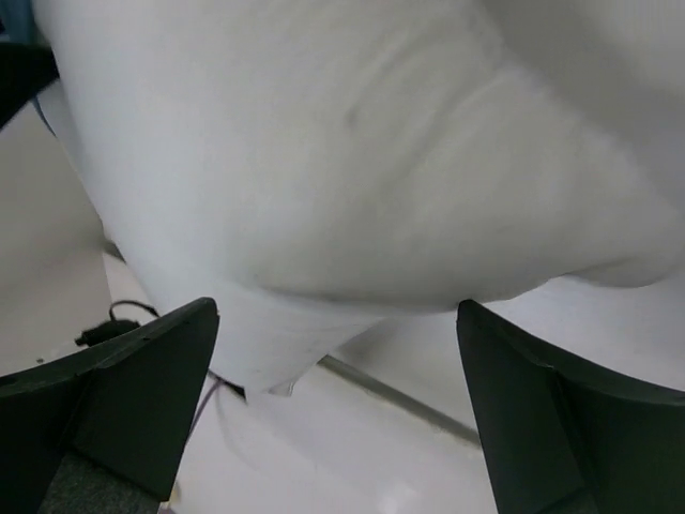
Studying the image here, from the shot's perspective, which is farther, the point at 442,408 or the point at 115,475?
the point at 442,408

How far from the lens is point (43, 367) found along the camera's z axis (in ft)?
0.272

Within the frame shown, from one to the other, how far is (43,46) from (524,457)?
28.8cm

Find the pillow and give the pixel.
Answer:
[353, 161]

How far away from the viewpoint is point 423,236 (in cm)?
16.3

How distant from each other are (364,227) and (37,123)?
2.313ft

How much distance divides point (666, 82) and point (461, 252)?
0.154m

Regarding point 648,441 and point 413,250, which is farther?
point 413,250

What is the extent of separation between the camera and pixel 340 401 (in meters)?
0.443

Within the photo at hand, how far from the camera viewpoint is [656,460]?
5.4 cm

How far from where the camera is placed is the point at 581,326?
269 mm

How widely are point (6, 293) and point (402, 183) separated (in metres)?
0.757

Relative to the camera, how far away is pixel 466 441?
352 mm

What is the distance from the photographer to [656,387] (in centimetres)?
7.6

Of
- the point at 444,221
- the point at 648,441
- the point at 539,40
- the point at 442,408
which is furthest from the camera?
the point at 442,408

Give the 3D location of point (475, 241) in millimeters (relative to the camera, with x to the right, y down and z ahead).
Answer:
(47, -5, 159)

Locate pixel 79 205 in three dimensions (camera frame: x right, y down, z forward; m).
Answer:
(-0.466, -0.083, 0.711)

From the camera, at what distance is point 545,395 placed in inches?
3.21
